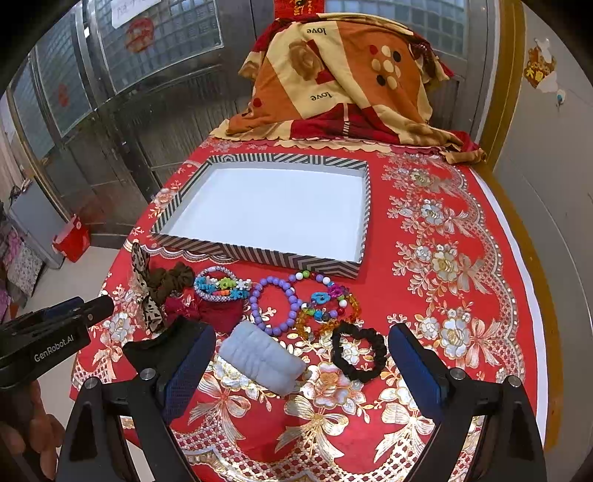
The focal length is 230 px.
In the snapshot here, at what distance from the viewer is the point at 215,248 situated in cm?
29.6

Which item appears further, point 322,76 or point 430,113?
point 430,113

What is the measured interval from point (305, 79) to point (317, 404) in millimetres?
706

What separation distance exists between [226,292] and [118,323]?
207mm

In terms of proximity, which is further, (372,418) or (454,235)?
(454,235)

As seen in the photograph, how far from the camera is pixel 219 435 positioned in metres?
0.18

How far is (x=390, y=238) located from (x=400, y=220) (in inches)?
1.81

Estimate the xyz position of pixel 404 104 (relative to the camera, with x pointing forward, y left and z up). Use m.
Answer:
(0.460, -0.285, 0.429)

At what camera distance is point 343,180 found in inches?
15.44

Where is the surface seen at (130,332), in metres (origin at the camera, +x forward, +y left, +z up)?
(0.255, 0.244, -0.100)

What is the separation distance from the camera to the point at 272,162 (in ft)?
1.36

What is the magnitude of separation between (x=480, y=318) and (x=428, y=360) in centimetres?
24.9

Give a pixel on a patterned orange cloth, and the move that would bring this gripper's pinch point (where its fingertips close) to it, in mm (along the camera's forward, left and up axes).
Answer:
(333, 85), offset (352, -94, 521)

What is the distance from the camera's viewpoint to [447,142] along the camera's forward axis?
1.498 feet

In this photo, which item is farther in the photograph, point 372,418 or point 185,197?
point 185,197

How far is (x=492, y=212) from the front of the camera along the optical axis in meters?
0.34

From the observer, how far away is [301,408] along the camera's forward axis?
20.1 cm

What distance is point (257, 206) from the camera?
36.7 centimetres

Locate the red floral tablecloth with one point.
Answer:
(444,259)
